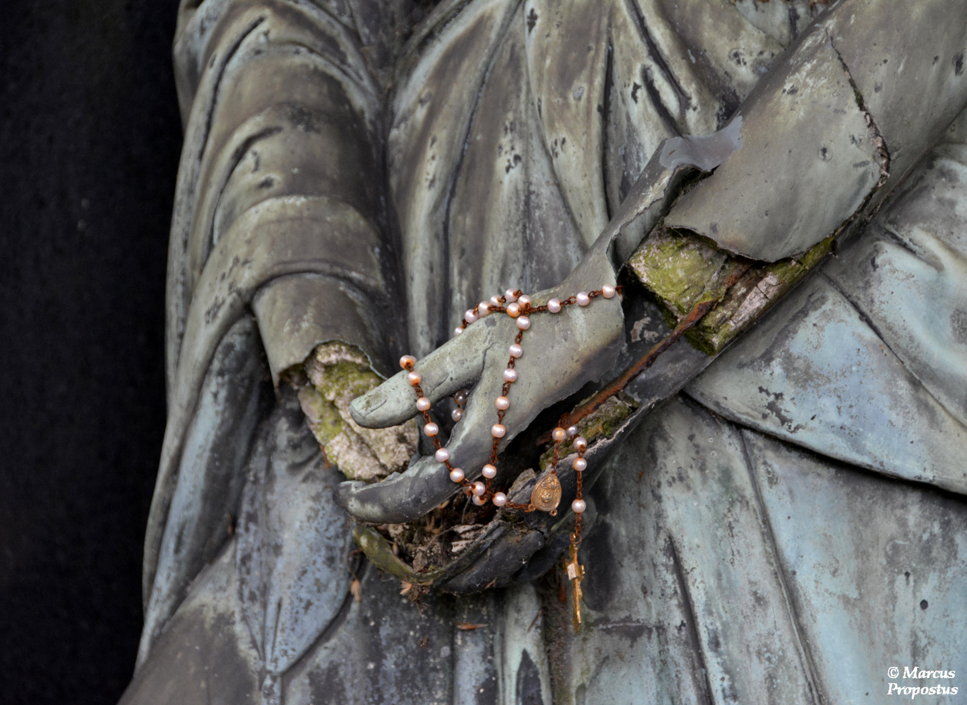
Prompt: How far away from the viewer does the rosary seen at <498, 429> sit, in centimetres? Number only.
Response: 65

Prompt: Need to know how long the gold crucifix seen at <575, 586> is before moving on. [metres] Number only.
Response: 0.04

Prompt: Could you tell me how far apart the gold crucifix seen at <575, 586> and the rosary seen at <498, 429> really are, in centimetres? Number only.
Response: 9

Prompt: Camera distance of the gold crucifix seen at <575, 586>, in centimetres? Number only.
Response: 68

